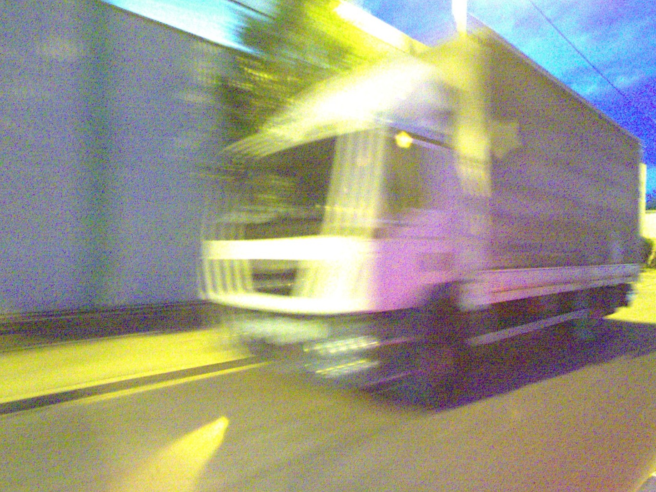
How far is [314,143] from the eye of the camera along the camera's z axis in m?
4.51

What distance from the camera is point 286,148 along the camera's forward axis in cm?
465

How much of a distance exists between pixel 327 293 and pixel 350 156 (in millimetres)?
2296

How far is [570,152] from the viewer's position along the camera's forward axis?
270 inches

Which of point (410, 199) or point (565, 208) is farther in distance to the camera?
point (565, 208)

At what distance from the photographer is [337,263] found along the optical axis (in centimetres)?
391

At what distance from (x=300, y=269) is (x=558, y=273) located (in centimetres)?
416

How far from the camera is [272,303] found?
4.43 meters

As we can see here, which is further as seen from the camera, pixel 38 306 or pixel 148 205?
pixel 148 205

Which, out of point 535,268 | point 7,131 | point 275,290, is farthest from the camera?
point 7,131

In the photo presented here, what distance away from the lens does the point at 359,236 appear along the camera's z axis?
3.86m

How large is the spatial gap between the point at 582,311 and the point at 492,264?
10.5 ft

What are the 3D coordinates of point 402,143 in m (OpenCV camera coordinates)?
(0.64, -0.86, 3.97)

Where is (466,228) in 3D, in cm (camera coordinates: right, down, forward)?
(153, -18, 510)

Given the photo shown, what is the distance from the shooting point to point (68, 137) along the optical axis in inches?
320

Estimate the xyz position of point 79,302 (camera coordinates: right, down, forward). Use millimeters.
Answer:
(-4691, 1026, 8286)

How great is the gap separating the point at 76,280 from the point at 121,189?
74.9 inches

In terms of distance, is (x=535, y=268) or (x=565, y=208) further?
(x=565, y=208)

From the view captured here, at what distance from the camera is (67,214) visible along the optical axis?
814 cm

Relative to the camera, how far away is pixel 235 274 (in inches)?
196

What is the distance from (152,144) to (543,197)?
7337mm

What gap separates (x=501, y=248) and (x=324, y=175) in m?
2.37

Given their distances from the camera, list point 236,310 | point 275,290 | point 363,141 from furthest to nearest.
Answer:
point 236,310, point 275,290, point 363,141
